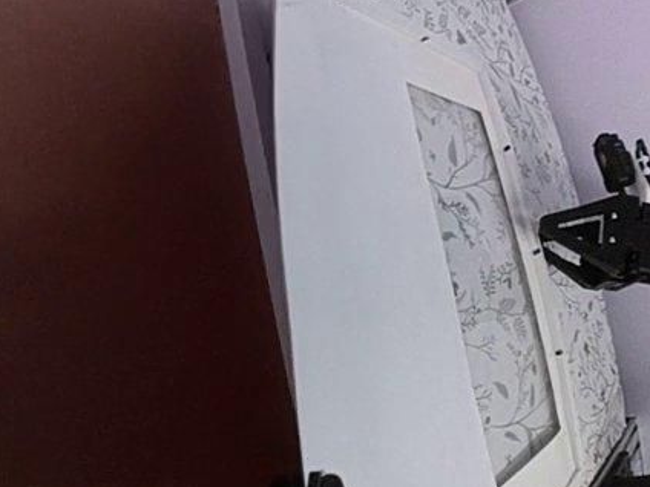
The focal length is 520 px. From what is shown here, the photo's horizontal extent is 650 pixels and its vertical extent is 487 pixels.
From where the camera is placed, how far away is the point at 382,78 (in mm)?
366

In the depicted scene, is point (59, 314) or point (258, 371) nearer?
point (59, 314)

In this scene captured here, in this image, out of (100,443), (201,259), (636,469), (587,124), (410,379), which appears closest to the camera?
(100,443)

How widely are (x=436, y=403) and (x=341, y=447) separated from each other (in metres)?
0.089

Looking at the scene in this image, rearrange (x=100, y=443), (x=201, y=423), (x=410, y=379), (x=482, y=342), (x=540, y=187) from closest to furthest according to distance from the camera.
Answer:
(x=100, y=443)
(x=201, y=423)
(x=410, y=379)
(x=482, y=342)
(x=540, y=187)

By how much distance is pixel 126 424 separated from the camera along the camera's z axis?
16.8 cm

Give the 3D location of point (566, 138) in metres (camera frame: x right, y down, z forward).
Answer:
(0.380, -0.162, 0.751)

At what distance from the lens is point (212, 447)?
0.622ft

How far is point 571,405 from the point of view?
47.3 cm

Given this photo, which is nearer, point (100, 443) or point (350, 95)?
point (100, 443)

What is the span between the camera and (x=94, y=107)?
19.2 cm

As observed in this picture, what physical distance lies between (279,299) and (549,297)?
1.193ft

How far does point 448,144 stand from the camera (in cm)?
41.6

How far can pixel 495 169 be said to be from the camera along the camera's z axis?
1.569 ft

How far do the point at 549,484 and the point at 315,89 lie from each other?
37.7 centimetres

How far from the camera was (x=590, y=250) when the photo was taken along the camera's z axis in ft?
1.368

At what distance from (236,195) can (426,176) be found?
0.181m

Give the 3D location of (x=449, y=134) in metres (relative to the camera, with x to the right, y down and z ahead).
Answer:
(0.105, -0.092, 0.425)

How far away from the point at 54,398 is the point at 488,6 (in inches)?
28.17

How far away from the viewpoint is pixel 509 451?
36.1 centimetres

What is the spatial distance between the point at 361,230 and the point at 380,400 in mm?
95

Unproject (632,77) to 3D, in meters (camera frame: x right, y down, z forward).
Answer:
(0.474, -0.251, 0.681)

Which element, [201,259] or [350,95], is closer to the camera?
[201,259]
